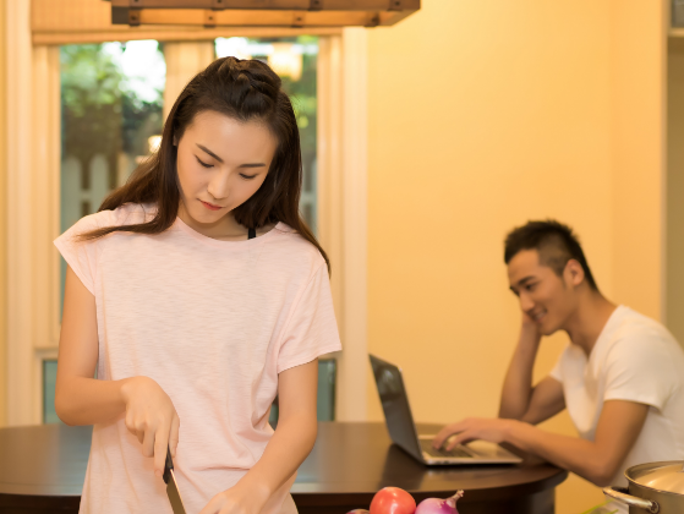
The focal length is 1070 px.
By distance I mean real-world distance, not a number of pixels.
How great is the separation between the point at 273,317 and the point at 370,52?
2.53m

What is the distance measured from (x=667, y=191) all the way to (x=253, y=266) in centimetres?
269

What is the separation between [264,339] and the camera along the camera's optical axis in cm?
166

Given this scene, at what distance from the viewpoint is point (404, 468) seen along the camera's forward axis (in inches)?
104

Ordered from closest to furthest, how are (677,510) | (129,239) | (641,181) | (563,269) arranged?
1. (677,510)
2. (129,239)
3. (563,269)
4. (641,181)

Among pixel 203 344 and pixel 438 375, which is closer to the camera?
pixel 203 344

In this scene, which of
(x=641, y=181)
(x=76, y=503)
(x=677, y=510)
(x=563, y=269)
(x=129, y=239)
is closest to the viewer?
(x=677, y=510)

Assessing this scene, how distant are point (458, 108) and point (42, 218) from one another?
163cm

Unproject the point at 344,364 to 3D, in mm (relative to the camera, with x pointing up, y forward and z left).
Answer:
(-403, 4093, -6)

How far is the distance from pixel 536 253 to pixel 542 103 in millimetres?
1379

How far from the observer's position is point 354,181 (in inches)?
159

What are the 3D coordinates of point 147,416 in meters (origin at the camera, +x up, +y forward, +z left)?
(-0.21, 1.41, 0.26)

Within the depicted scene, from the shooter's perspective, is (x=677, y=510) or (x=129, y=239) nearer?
(x=677, y=510)

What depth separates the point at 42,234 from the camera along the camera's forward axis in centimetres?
398

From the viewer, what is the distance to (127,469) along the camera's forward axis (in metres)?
1.67

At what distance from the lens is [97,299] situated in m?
1.63

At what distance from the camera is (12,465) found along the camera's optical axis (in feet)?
8.41

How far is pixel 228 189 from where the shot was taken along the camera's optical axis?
1570 mm

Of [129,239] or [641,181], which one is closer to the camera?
[129,239]

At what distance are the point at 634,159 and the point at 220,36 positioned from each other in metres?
1.56

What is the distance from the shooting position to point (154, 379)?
1618 mm

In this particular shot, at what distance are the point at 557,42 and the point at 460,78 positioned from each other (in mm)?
392

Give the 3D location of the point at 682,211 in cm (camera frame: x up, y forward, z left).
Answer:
(17, 408, -125)
